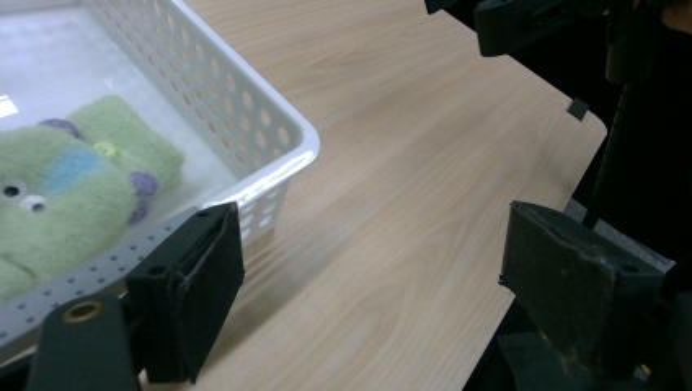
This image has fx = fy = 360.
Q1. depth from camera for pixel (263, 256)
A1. About 21.1 cm from the camera.

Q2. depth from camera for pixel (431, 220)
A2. About 26.3 cm from the camera.

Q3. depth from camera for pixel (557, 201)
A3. About 31.4 cm from the camera.

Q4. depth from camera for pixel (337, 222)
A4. About 24.0 cm from the camera.

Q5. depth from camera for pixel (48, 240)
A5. About 14.2 cm from the camera.

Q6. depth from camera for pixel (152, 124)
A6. About 24.3 cm from the camera.

